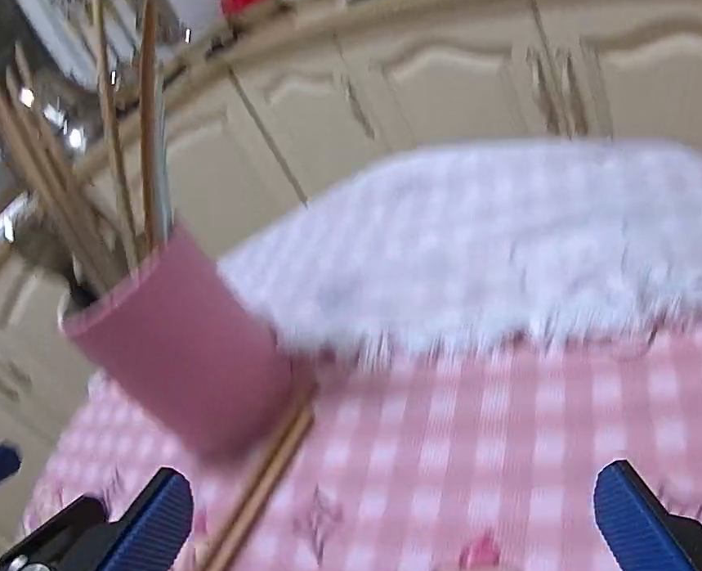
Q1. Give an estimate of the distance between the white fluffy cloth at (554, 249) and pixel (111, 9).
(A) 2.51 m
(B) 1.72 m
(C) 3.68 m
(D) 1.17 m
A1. B

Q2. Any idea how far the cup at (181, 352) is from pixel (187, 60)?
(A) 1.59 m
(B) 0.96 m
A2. A

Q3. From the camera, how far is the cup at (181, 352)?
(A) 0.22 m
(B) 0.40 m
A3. A

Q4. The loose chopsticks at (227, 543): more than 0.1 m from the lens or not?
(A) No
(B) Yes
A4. B

